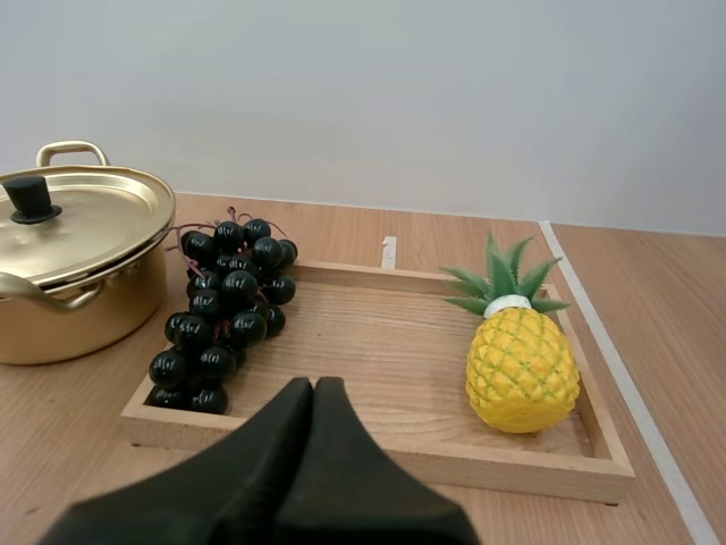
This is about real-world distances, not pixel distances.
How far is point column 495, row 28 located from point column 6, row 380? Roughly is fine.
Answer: 451mm
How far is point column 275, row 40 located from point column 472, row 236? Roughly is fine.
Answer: 264mm
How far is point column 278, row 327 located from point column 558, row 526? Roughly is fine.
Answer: 196mm
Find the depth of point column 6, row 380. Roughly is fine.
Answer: 273mm
